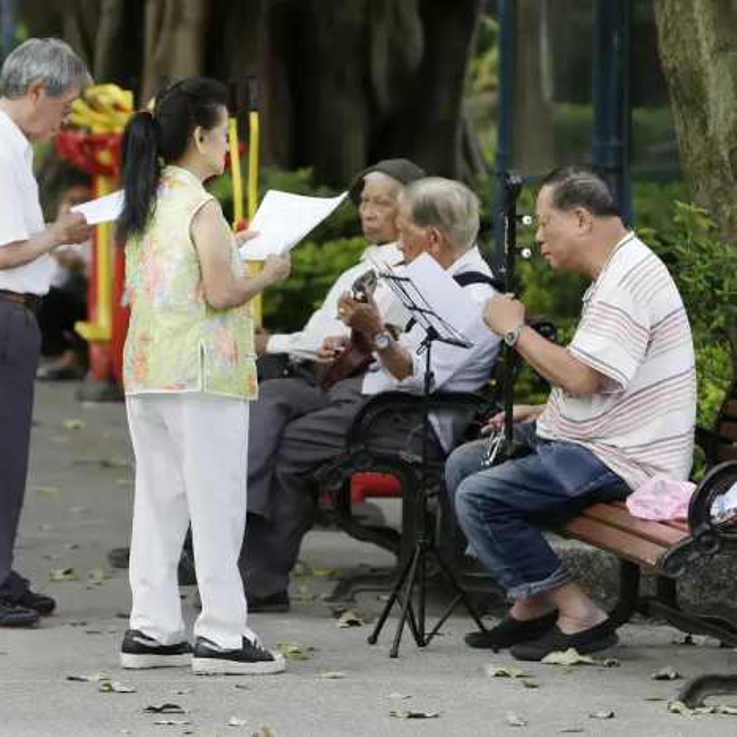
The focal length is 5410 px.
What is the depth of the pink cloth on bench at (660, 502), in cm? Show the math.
Edge pixels: (628, 496), (689, 504)
True span ≈ 18.3 cm
Span in the image = √((689 - 628)² + (504 - 496)²) = 62 px
Distance = focal length · true span / span in the image = 5410 · 18.3 / 62 = 1596.8 cm
